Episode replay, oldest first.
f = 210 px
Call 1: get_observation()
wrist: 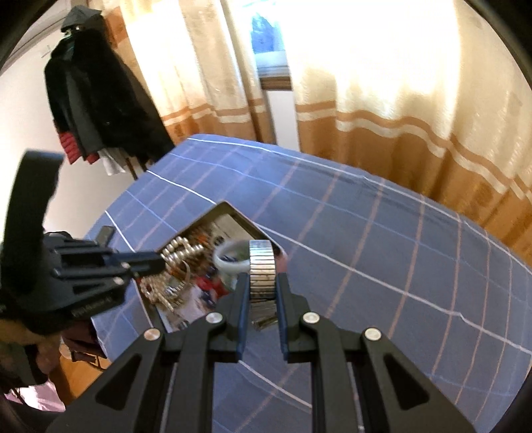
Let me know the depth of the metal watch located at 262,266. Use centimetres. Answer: 11.8 centimetres
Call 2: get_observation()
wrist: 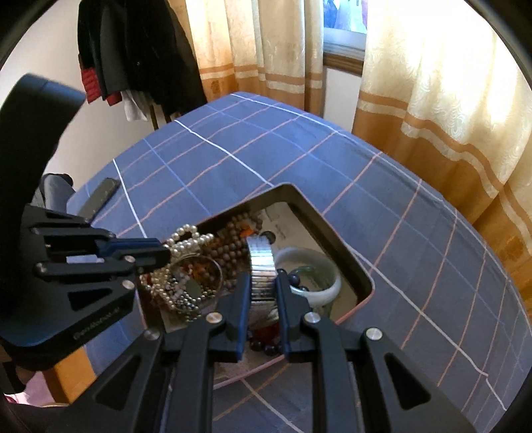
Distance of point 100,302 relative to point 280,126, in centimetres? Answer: 38.8 centimetres
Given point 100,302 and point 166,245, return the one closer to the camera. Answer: point 100,302
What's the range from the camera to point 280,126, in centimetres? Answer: 36.0 centimetres
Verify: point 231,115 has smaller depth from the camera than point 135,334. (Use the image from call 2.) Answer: no
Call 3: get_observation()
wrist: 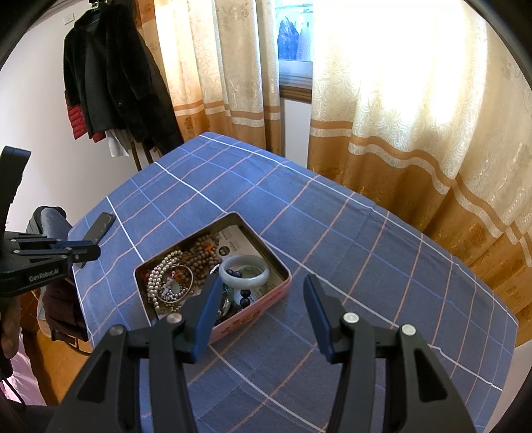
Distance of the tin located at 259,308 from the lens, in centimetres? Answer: 25.5 centimetres
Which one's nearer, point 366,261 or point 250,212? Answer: point 366,261
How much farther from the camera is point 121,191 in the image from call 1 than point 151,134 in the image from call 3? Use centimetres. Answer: 35.6 centimetres
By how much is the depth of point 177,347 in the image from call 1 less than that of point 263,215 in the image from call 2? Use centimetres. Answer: 18.7 centimetres
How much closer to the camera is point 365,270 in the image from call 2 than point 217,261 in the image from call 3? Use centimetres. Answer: 15.6 centimetres
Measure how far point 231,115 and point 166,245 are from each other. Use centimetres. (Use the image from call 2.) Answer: 37.5 centimetres
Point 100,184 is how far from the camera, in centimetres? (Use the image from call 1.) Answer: 112.0 centimetres
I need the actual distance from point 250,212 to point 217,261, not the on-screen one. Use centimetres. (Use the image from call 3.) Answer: 12.2 centimetres
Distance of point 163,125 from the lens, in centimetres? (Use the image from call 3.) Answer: 95.8 centimetres
